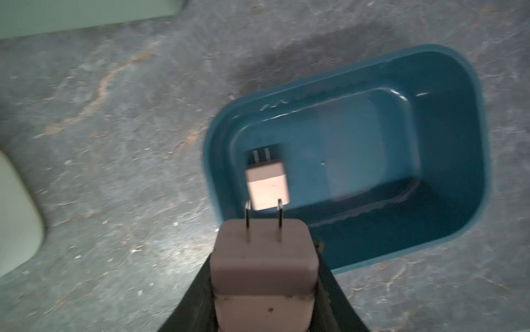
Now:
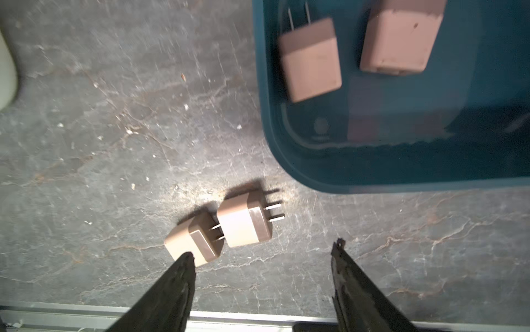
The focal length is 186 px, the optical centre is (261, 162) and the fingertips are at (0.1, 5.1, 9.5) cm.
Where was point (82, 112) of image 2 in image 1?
[95, 244]
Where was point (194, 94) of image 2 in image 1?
[180, 214]
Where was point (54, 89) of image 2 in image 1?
[72, 231]
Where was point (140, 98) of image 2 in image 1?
[140, 224]
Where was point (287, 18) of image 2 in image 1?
[252, 157]
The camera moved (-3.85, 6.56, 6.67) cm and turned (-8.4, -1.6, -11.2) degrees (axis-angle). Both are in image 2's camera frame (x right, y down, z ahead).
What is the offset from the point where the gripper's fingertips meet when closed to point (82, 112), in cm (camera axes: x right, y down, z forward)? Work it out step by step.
In image 1: (95, 244)
Lens distortion: small, but non-square pixels can throw off triangulation
Depth ≈ 18.4 cm
Right of the camera ≈ -17.8 cm
Down from the camera ≈ -4.6 cm
Offset = (right, down, depth) − fingertips = (-17.8, -4.6, 18.4) − (0.1, 5.1, 9.5) = (-17.9, -9.7, 8.9) cm
Between the fingers? no
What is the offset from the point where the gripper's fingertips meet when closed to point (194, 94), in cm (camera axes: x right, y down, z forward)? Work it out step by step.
In image 1: (180, 214)
Lens distortion: small, but non-square pixels can throw off triangulation
Depth ≈ 17.5 cm
Right of the camera ≈ -6.3 cm
Down from the camera ≈ -5.9 cm
Offset = (right, down, depth) − fingertips = (-6.3, -5.9, 17.5) − (0.1, 5.1, 9.5) = (-6.4, -11.0, 8.0) cm
Between the fingers? no
